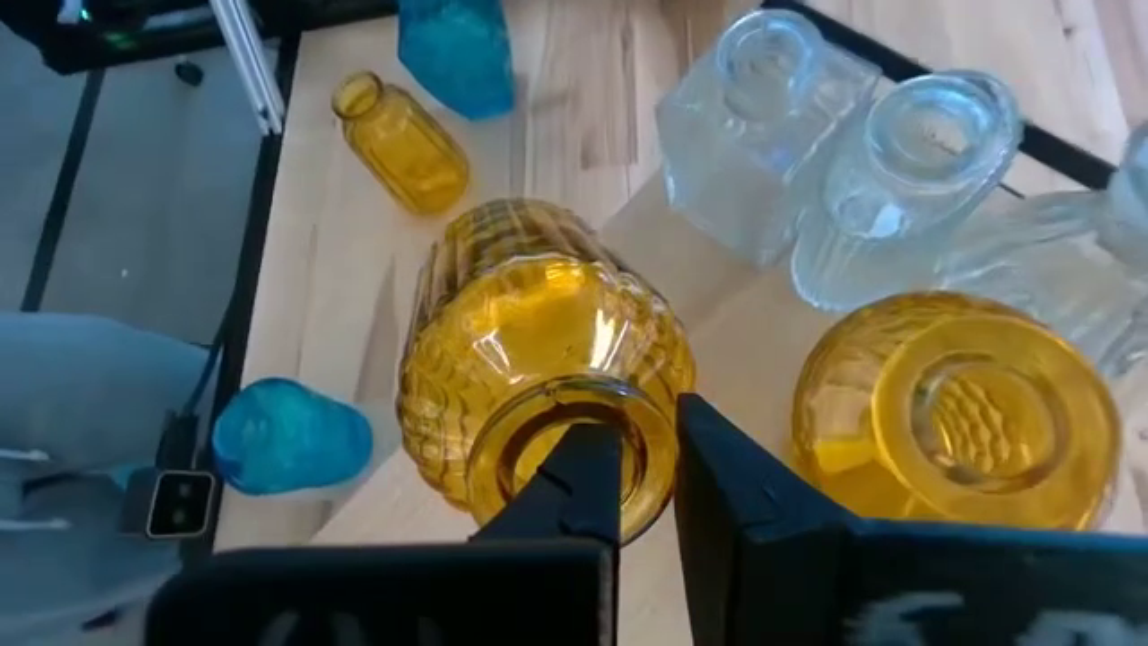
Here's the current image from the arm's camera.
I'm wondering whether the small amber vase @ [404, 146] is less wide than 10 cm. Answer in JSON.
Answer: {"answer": true}
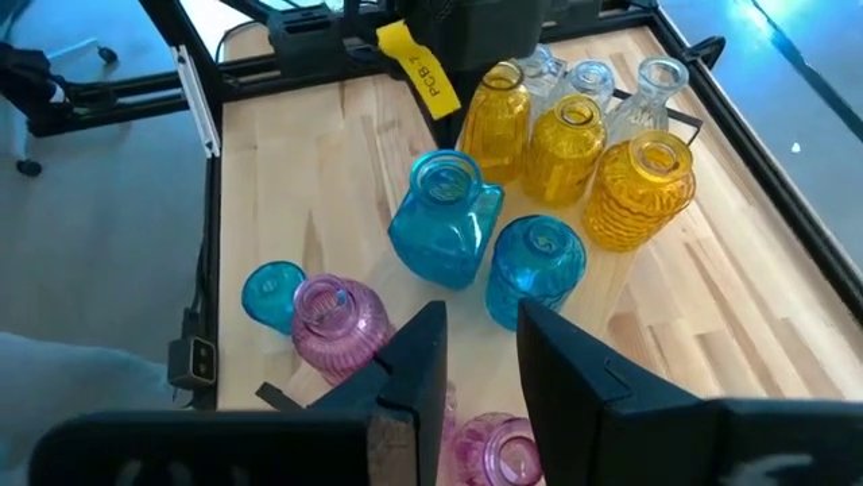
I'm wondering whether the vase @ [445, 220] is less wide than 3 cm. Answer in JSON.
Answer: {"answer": false}
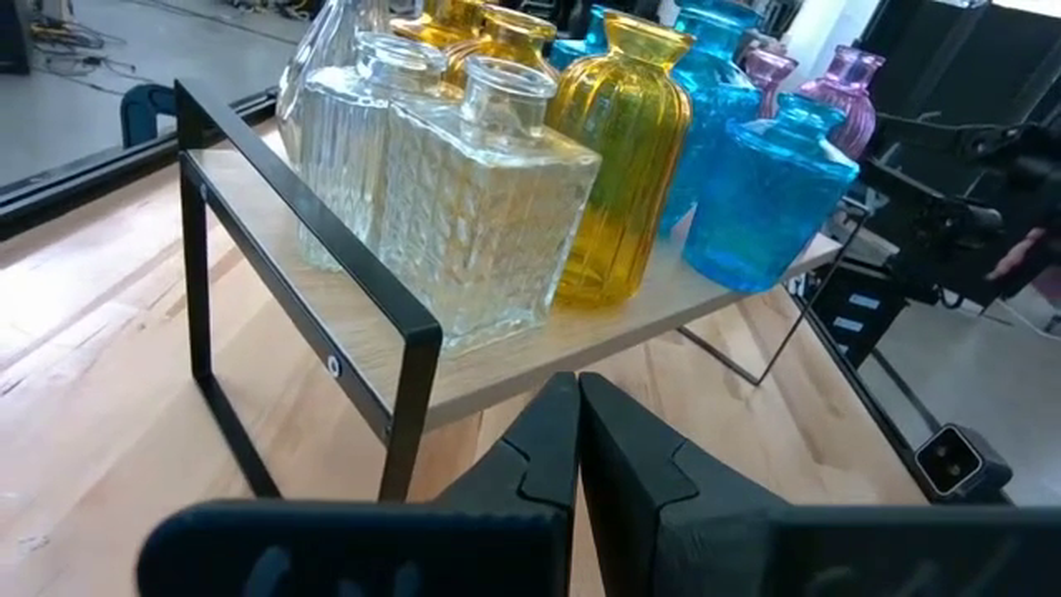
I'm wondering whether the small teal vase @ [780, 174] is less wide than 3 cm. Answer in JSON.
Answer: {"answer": false}
